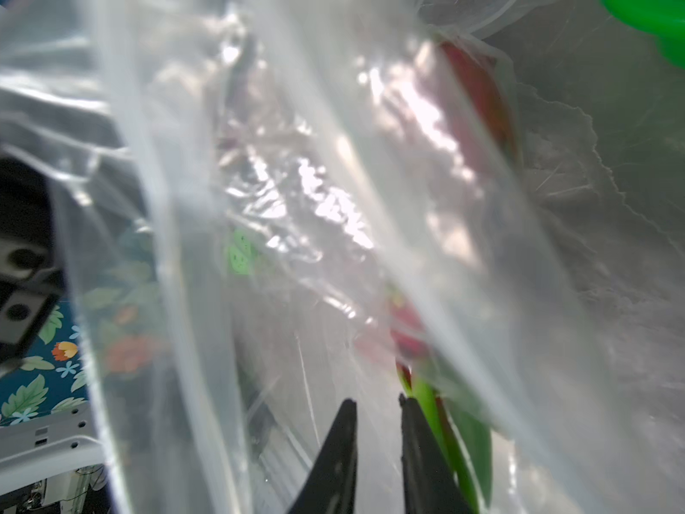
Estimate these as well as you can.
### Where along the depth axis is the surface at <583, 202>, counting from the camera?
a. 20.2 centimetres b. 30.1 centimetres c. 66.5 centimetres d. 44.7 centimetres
a. 20.2 centimetres

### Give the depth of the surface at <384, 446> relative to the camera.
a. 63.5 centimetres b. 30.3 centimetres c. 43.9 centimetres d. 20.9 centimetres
b. 30.3 centimetres

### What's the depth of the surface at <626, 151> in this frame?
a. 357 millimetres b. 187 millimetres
b. 187 millimetres

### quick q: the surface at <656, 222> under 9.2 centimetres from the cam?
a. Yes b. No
b. No

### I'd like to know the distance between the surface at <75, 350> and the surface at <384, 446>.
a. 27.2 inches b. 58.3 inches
a. 27.2 inches

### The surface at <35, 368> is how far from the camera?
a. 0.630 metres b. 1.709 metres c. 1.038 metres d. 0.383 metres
a. 0.630 metres

